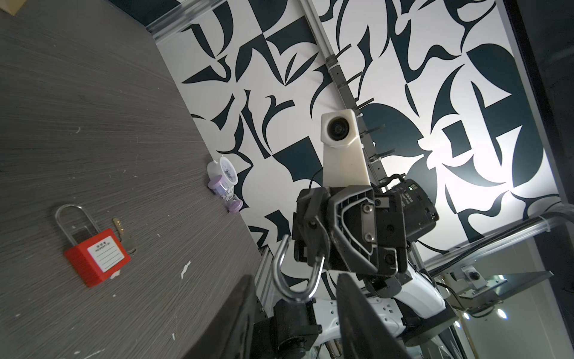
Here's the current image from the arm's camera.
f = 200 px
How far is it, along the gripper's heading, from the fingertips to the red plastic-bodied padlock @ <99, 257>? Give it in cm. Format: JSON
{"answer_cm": 10.0}

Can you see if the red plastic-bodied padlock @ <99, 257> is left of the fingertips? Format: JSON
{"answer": true}

